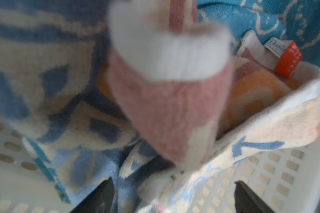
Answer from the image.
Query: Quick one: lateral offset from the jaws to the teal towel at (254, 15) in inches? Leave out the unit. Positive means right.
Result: +2.9
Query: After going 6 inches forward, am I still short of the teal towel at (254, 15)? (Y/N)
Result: N
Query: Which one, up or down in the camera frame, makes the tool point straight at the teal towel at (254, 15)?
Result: up
